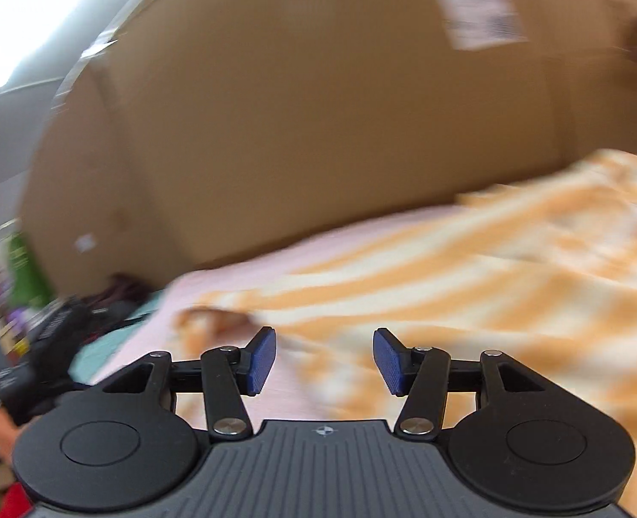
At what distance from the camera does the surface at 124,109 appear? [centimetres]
43.6 cm, roughly.
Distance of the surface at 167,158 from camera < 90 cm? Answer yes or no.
yes
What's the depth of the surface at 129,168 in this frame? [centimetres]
Close to 50.3 cm.
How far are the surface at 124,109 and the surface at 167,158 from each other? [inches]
Around 5.3 in.
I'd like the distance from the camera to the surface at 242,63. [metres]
Roughly 0.359 m.
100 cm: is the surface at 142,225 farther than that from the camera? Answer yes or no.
no
